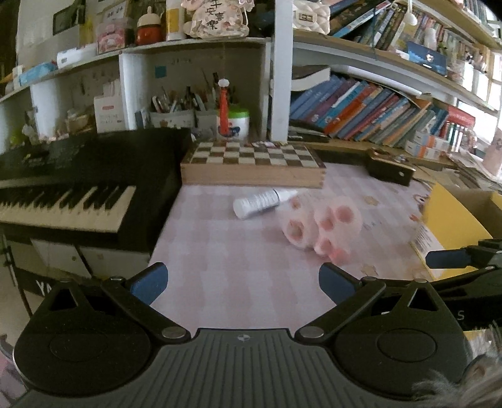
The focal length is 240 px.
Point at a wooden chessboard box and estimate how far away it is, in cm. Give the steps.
Location: (227, 163)
Edge pixels: (182, 161), (324, 166)
Span in the image = sqrt((324 - 182)^2 + (166 - 161)^2) = 142 px
Actual span ≈ 27.9 cm
Depth = focal length * actual span / span in the image = 240 * 27.9 / 142 = 47.2 cm
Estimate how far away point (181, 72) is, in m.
0.689
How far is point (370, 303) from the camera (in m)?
0.071
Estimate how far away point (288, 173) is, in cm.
43.8
